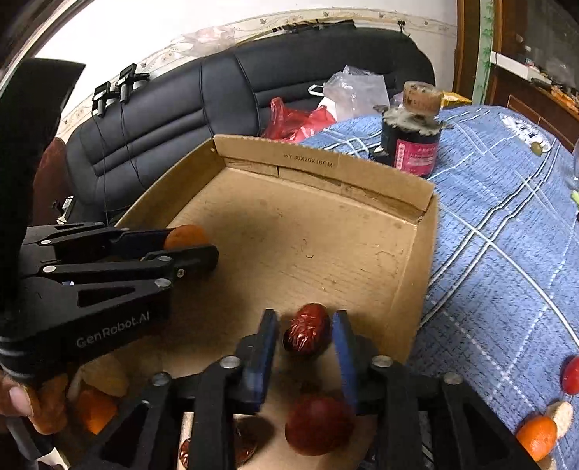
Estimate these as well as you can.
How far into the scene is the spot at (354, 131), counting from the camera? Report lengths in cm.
25.3 centimeters

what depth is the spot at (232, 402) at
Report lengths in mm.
58 millimeters

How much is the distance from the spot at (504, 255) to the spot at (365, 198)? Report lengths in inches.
5.0 inches

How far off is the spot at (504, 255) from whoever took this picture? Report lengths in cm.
13.2 centimeters

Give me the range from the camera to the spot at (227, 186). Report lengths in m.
0.217 meters

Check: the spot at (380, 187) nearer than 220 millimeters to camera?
yes

